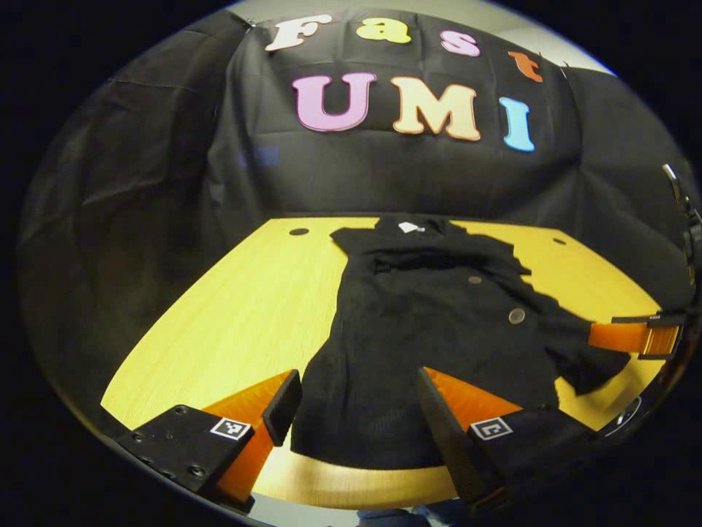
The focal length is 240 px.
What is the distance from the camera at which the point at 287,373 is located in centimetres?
12.5

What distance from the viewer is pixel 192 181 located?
1.921ft

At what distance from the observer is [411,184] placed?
733mm

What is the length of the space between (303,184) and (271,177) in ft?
0.438

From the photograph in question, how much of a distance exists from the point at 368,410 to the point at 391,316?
12.9 centimetres

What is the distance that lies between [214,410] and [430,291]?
28.3 cm

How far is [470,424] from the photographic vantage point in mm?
63

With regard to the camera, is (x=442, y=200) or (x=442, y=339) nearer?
(x=442, y=339)

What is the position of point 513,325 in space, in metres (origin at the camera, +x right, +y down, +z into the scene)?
(0.194, 0.084, 0.218)

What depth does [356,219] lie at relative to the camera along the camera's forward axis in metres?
0.650

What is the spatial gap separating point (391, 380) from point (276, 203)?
2.626 feet

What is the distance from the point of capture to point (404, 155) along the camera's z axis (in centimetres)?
69.6

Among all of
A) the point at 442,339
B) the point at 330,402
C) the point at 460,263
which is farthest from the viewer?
the point at 460,263

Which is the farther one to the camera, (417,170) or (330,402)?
(417,170)

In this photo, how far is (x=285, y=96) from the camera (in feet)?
2.089

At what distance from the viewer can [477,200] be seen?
71.6cm

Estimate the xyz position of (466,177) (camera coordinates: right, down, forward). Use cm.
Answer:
(40.4, -34.7, 69.2)

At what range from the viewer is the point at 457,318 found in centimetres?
24.4

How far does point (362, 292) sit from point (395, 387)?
0.148 metres

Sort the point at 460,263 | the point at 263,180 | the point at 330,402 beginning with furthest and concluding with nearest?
the point at 263,180 → the point at 460,263 → the point at 330,402

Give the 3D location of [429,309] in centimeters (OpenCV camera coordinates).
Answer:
(9.5, 6.3, 26.4)

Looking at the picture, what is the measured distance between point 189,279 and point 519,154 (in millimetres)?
1242

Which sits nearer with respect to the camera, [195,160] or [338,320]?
[338,320]
